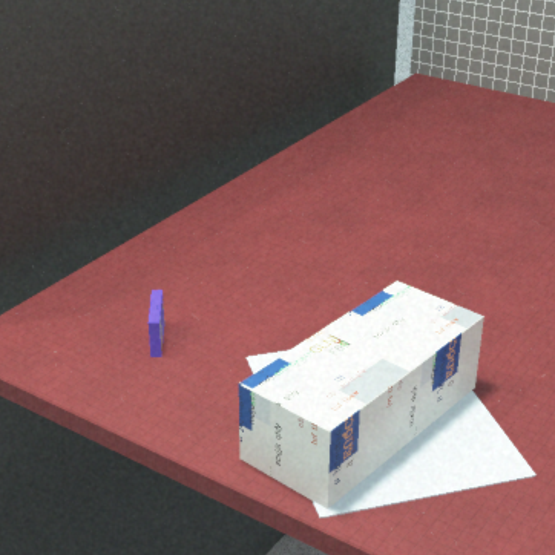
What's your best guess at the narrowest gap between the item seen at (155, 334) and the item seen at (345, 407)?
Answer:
18.5 cm
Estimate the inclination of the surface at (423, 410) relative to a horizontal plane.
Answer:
90°
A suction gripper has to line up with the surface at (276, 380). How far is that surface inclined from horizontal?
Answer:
0°
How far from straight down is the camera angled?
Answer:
60°
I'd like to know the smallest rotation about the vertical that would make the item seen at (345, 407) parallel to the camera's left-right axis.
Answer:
49°
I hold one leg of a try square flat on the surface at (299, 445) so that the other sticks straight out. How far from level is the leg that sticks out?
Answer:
0°
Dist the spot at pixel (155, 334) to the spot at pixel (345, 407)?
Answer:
29.4 cm
